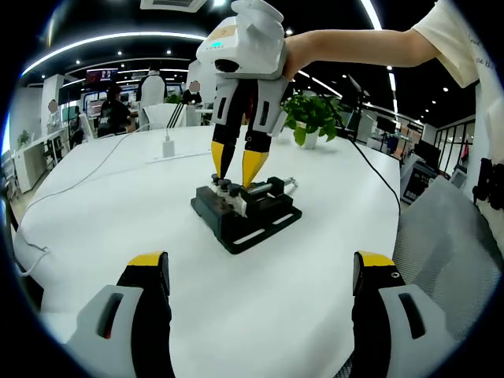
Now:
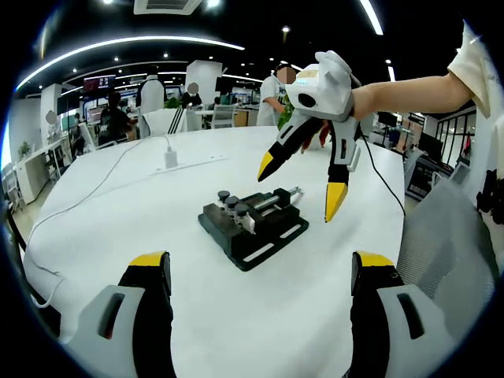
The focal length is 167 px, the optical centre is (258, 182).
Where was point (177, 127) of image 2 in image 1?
[176, 121]
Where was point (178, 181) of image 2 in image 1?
[174, 169]
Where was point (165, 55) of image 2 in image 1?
[168, 52]
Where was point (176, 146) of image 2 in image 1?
[174, 137]
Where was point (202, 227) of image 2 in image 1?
[195, 211]
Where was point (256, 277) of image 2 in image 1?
[248, 261]
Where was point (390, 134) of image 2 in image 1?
[389, 140]
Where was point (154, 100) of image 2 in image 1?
[154, 95]
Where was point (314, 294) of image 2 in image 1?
[306, 281]
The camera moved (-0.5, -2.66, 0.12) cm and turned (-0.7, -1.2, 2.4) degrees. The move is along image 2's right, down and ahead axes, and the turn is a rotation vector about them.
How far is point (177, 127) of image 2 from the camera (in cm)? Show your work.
In image 1: (176, 121)
Lens distortion: too large to triangulate
Estimated depth: about 101.7 cm
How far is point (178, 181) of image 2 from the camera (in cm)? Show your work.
In image 1: (174, 169)
Lens distortion: too large to triangulate
Estimated depth: about 39.4 cm
